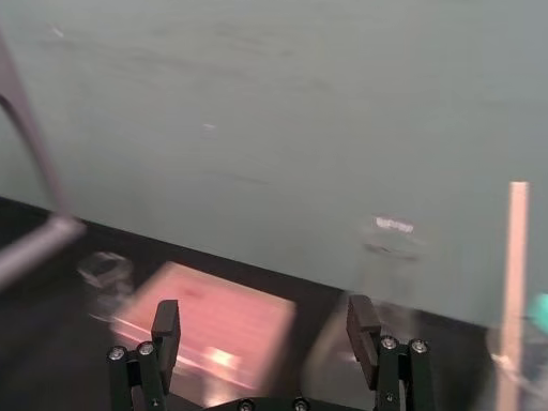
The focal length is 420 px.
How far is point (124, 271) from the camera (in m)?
0.385
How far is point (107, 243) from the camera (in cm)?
50.3
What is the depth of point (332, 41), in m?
0.604
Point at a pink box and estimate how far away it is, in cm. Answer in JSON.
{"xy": [236, 324], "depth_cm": 32.3}
